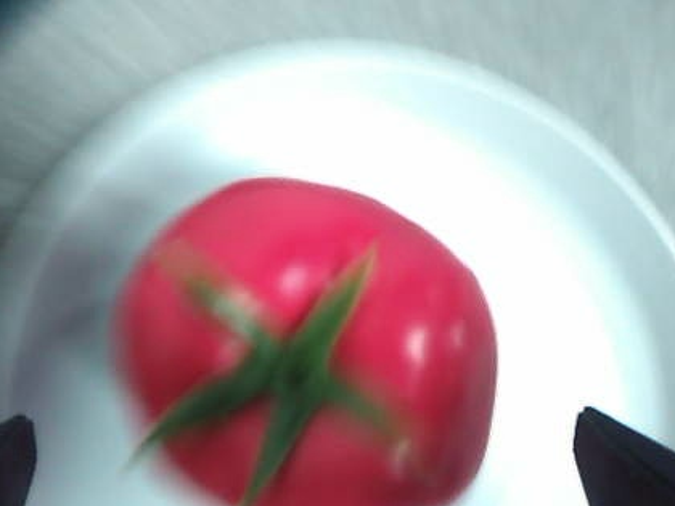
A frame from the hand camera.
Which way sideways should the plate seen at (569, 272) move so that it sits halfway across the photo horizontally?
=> Left
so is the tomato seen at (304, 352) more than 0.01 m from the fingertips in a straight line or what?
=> Yes
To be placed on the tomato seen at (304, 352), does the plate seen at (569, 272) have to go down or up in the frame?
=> Down
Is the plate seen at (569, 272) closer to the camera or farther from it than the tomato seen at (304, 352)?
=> Farther
